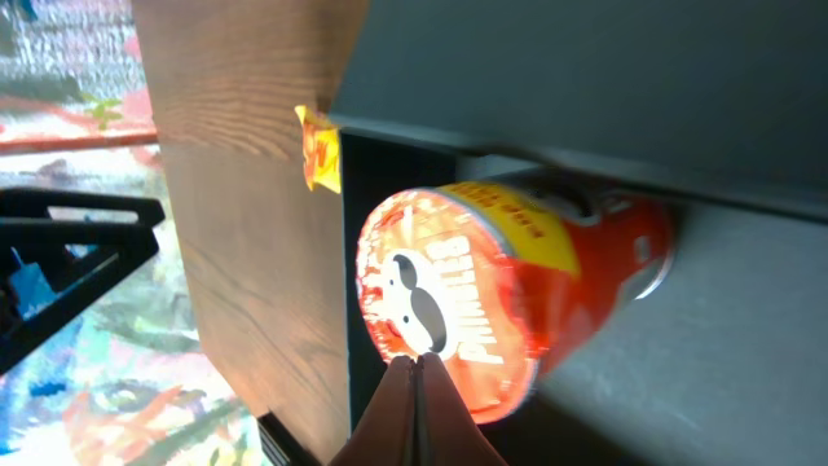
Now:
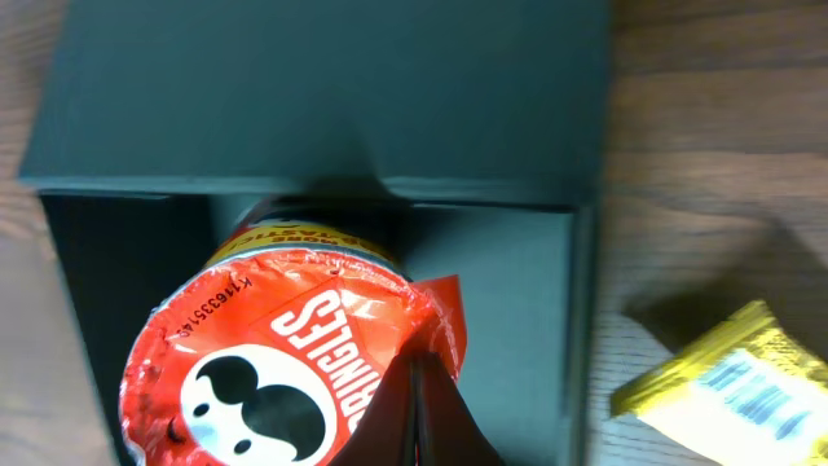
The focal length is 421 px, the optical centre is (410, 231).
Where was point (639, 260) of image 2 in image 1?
out of view
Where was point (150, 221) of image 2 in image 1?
[417, 169]
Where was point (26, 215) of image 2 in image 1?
[285, 139]
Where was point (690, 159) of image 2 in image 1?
out of view
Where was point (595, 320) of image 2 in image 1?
out of view
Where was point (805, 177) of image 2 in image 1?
out of view
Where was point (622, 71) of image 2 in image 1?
out of view
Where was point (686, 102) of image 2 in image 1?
out of view
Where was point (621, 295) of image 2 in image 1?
out of view
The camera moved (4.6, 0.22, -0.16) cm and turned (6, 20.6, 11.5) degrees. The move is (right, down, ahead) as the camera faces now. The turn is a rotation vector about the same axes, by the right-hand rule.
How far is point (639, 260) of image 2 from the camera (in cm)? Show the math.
In image 1: out of view, so can't triangulate
Depth by eye: about 14.9 cm
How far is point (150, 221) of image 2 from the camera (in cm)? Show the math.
In image 1: (417, 169)
Lens distortion: small
Corrected for the turn = (417, 169) rotated by (-6, -20.6, -11.5) degrees = (252, 227)
Shift in x = 252 - 150 = 102 px
Pixels from centre = 252 - 410 = -158 px
Depth = (focal length * move right - pixels from centre * move ahead) / shift = (421 * 4.6 - (-158) * (-0.16)) / 102 = (1936.6 - 25.28) / 102 = 1911.32 / 102 = 18.7 cm
